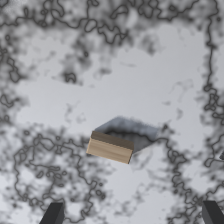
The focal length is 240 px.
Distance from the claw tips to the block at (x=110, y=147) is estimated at 8 cm.
